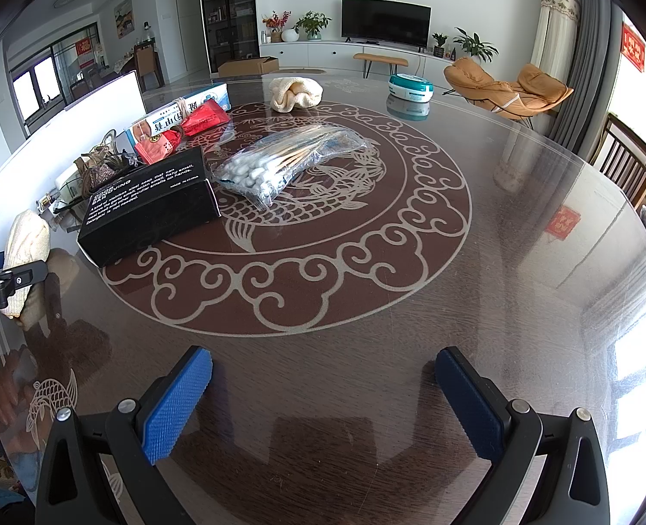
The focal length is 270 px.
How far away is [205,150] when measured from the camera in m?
0.240

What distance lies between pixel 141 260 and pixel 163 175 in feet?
0.197

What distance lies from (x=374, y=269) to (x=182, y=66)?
5025mm

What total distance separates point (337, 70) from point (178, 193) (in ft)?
9.411

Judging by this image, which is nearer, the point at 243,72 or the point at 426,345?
the point at 426,345

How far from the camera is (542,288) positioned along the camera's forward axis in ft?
0.447

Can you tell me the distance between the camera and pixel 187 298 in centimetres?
13.4

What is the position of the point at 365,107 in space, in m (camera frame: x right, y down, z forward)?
(0.057, -0.211, 0.313)

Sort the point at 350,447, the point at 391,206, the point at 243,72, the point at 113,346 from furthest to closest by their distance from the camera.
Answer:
the point at 243,72 → the point at 391,206 → the point at 113,346 → the point at 350,447

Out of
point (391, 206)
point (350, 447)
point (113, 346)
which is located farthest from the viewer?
point (391, 206)

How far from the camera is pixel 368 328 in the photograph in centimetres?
12.4

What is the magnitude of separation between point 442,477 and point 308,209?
174mm

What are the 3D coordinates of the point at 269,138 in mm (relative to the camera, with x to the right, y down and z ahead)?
(-45, -106, 205)

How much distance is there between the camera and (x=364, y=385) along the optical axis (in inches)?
4.22

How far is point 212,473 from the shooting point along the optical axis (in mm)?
80

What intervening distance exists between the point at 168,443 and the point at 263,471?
4.4 cm

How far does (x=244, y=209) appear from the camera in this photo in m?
0.178

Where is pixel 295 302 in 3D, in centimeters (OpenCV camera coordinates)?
(-1.4, 2.0, 13.3)

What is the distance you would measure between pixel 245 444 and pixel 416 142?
0.952 ft

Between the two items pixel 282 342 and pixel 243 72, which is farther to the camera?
pixel 243 72

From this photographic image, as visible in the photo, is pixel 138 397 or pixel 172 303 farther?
pixel 172 303

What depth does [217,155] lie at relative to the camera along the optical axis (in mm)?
230

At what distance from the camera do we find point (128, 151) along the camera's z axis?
10.63 inches
